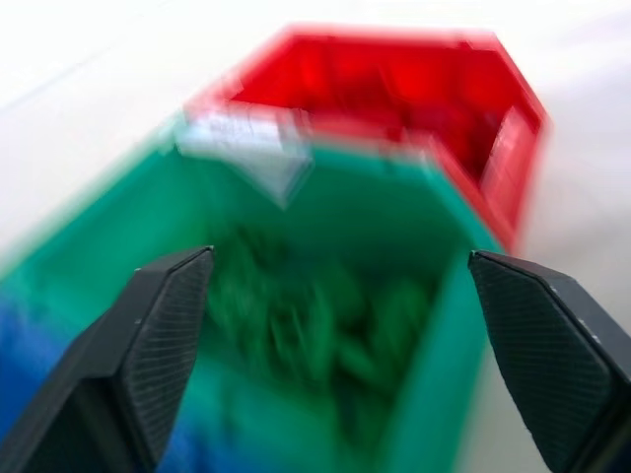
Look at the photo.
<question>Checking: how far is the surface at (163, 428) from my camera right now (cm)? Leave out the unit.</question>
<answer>6.8</answer>
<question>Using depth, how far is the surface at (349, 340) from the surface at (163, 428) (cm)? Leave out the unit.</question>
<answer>10.8</answer>
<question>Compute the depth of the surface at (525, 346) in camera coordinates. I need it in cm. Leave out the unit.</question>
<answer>7.6</answer>
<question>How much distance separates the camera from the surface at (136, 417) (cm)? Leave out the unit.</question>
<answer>6.0</answer>
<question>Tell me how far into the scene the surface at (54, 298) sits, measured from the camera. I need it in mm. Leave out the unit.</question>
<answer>145</answer>
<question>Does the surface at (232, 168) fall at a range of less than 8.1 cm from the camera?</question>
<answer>No</answer>
